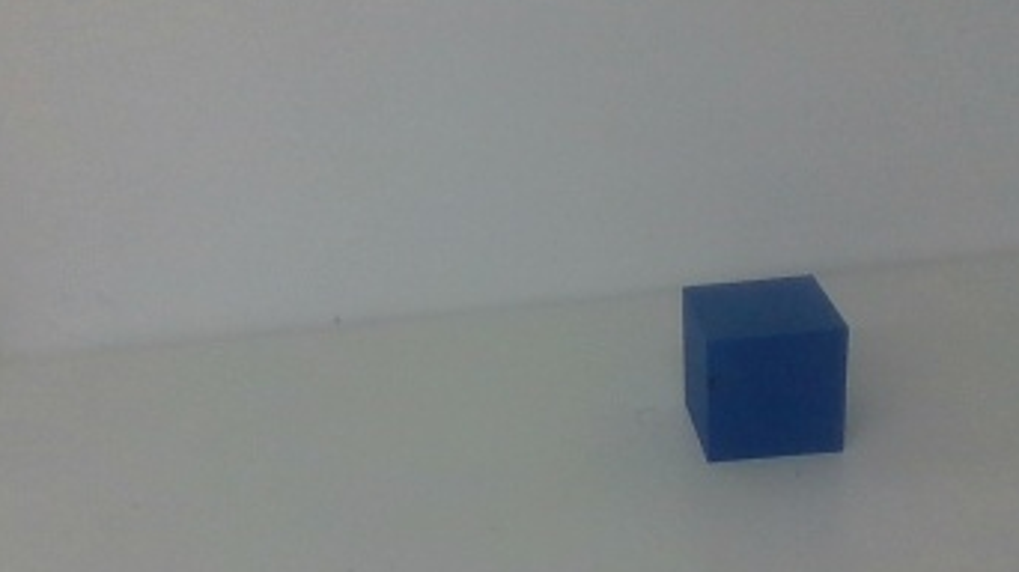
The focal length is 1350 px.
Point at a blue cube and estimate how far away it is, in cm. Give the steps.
Pixel: (764, 326)
Edge pixels: (763, 282), (771, 455)
Apparent size = √((771 − 763)² + (455 − 282)²) = 173 px
Real size ≈ 6.6 cm
Distance = focal length × real size ÷ apparent size = 1350 × 6.6 ÷ 173 = 51.5 cm
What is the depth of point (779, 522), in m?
0.458
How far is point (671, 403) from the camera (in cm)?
54.1
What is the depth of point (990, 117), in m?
0.610
